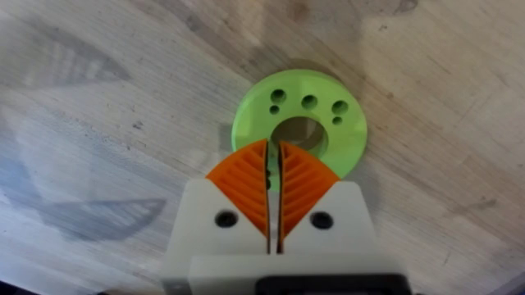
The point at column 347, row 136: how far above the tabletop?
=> 25mm
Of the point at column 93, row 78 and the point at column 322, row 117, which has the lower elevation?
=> the point at column 93, row 78
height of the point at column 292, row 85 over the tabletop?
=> 24mm
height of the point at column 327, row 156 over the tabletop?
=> 26mm
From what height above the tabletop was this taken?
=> 195mm
